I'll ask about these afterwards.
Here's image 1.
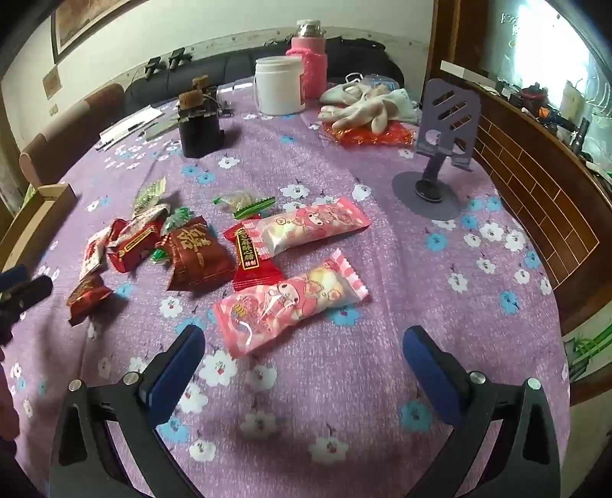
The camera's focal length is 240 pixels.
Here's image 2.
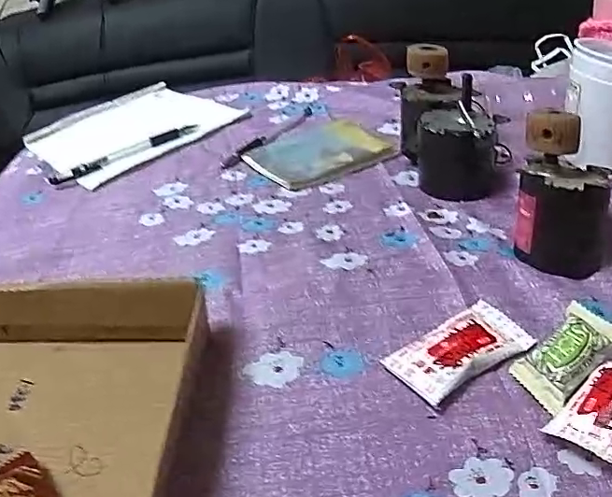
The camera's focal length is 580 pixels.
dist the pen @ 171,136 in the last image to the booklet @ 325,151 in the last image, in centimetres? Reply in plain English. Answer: It comes to 16.4cm.
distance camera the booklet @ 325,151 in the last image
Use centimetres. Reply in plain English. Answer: 47.8cm, roughly.
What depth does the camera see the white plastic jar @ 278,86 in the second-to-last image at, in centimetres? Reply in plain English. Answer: It's about 31.0cm away.
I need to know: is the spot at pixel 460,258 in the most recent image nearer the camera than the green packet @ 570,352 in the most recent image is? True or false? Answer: False
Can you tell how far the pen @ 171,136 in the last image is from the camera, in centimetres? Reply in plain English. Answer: I'd estimate 54.7cm.
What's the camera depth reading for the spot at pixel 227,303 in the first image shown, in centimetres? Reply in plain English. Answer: The depth is 14.1cm.
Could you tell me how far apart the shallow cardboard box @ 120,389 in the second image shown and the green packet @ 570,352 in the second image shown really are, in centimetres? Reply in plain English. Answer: I'd say 21.7cm.
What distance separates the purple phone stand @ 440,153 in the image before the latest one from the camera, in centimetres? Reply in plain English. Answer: Around 17.8cm.
